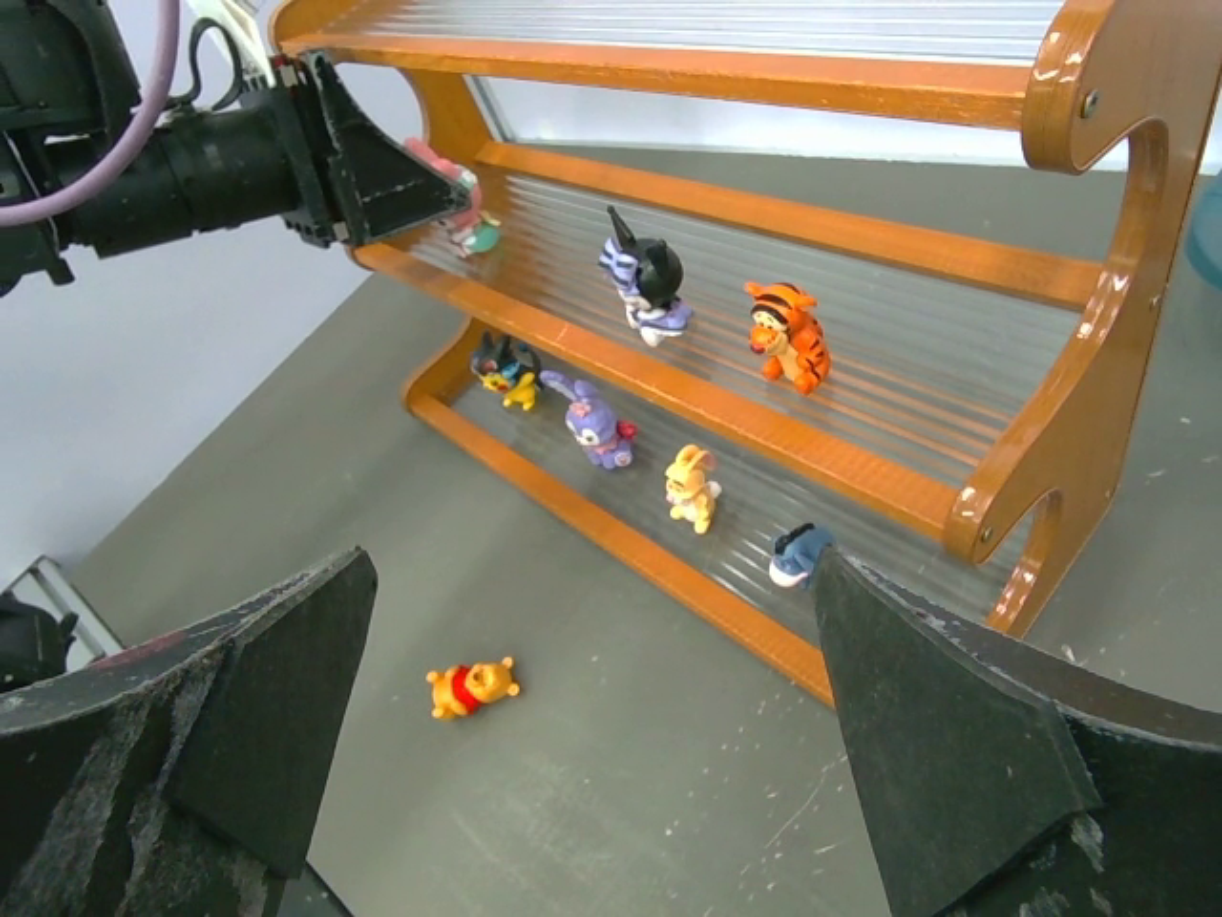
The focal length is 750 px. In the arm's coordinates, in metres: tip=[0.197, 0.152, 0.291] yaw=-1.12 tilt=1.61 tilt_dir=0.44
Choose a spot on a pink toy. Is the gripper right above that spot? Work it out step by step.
Pink toy: pixel (472, 230)
Where the gripper would land: (803, 890)
Offset right in the picture ≈ -0.128 m
Offset up in the picture ≈ 0.360 m
Picture right, in the arm's axes = (cos(yaw), sin(yaw)) = (cos(-1.12), sin(-1.12)) = (0.436, -0.900)
Picture up, in the arm's axes = (-sin(yaw), cos(yaw)) = (0.900, 0.436)
Move = offset right × picture right + offset up × picture up = -0.128 × (0.436, -0.900) + 0.360 × (0.900, 0.436) = (0.268, 0.272) m
Target = tip + move = (0.197, 0.152) + (0.268, 0.272) = (0.465, 0.424) m
Distance to move = √(0.268² + 0.272²) = 0.382 m
Lined up (within 0.02 m)? 0.382 ≥ 0.02, so no
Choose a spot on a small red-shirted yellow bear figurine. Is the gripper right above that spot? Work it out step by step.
Small red-shirted yellow bear figurine: pixel (464, 688)
Where the gripper would land: (803, 890)
Offset right in the picture ≈ -0.181 m
Offset up in the picture ≈ 0.119 m
Picture right, in the arm's axes = (cos(yaw), sin(yaw)) = (cos(-1.12), sin(-1.12)) = (0.436, -0.900)
Picture up, in the arm's axes = (-sin(yaw), cos(yaw)) = (0.900, 0.436)
Move = offset right × picture right + offset up × picture up = -0.181 × (0.436, -0.900) + 0.119 × (0.900, 0.436) = (0.028, 0.215) m
Target = tip + move = (0.197, 0.152) + (0.028, 0.215) = (0.225, 0.367) m
Distance to move = √(0.028² + 0.215²) = 0.217 m
Lined up (within 0.02 m)? 0.217 ≥ 0.02, so no
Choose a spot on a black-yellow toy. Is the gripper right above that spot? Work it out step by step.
Black-yellow toy: pixel (506, 363)
Where the gripper would land: (803, 890)
Offset right in the picture ≈ -0.152 m
Offset up in the picture ≈ 0.350 m
Picture right, in the arm's axes = (cos(yaw), sin(yaw)) = (cos(-1.12), sin(-1.12)) = (0.436, -0.900)
Picture up, in the arm's axes = (-sin(yaw), cos(yaw)) = (0.900, 0.436)
Move = offset right × picture right + offset up × picture up = -0.152 × (0.436, -0.900) + 0.350 × (0.900, 0.436) = (0.249, 0.289) m
Target = tip + move = (0.197, 0.152) + (0.249, 0.289) = (0.446, 0.441) m
Distance to move = √(0.249² + 0.289²) = 0.381 m
Lined up (within 0.02 m)? 0.381 ≥ 0.02, so no
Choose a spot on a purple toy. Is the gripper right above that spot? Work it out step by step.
Purple toy: pixel (592, 421)
Where the gripper would land: (803, 890)
Offset right in the picture ≈ -0.082 m
Offset up in the picture ≈ 0.267 m
Picture right, in the arm's axes = (cos(yaw), sin(yaw)) = (cos(-1.12), sin(-1.12)) = (0.436, -0.900)
Picture up, in the arm's axes = (-sin(yaw), cos(yaw)) = (0.900, 0.436)
Move = offset right × picture right + offset up × picture up = -0.082 × (0.436, -0.900) + 0.267 × (0.900, 0.436) = (0.205, 0.190) m
Target = tip + move = (0.197, 0.152) + (0.205, 0.190) = (0.402, 0.342) m
Distance to move = √(0.205² + 0.190²) = 0.280 m
Lined up (within 0.02 m)? 0.280 ≥ 0.02, so no
